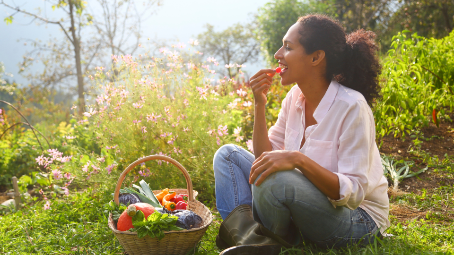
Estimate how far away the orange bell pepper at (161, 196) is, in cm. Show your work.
Opposite edges: (156, 197), (168, 189)
True span ≈ 9.8 cm
Span in the image = sqrt((168 - 156)^2 + (197 - 189)^2) = 14 px
Focal length ≈ 310 px
Distance = focal length * true span / span in the image = 310 * 9.8 / 14 = 217.0 cm
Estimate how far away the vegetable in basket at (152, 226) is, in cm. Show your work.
Opposite edges: (132, 224), (183, 228)
True span ≈ 24.0 cm
Span in the image = sqrt((183 - 132)^2 + (228 - 224)^2) = 51 px
Distance = focal length * true span / span in the image = 310 * 24.0 / 51 = 145.9 cm
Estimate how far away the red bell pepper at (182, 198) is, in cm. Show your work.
Opposite edges: (175, 197), (188, 197)
True span ≈ 8.4 cm
Span in the image = 188 - 175 = 13 px
Distance = focal length * true span / span in the image = 310 * 8.4 / 13 = 200.3 cm
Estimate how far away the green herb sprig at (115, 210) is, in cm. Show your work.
Opposite edges: (104, 204), (120, 215)
True span ≈ 10.3 cm
Span in the image = sqrt((120 - 104)^2 + (215 - 204)^2) = 19 px
Distance = focal length * true span / span in the image = 310 * 10.3 / 19 = 168.1 cm
